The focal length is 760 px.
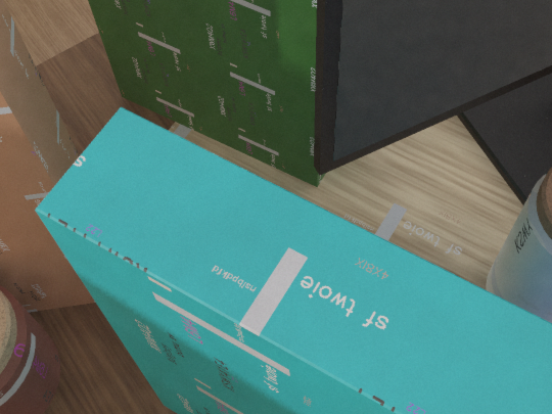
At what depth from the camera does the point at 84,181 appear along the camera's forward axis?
0.279 metres

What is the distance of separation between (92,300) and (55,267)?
0.062 metres

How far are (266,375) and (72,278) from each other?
26.7 centimetres

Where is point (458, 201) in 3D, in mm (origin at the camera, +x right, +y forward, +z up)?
(142, 590, 4)

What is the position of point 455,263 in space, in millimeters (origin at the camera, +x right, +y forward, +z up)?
(134, 565, -42)

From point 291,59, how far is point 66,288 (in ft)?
0.728

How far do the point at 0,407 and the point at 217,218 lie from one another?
27.2cm

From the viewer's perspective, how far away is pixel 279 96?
521 mm

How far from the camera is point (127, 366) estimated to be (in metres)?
0.537

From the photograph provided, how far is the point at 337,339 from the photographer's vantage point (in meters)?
0.246

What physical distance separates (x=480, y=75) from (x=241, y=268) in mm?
262

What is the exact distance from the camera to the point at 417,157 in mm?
610

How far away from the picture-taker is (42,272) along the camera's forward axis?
50.4 cm

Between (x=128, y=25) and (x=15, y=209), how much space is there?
0.180 meters

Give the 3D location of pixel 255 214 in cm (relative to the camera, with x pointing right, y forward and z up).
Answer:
(-0.7, 27.0, -0.3)

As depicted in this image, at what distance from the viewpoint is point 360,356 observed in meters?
0.244

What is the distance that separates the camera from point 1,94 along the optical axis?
0.344 metres

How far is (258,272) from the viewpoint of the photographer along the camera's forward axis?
0.259 metres

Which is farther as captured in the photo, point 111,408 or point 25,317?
point 111,408
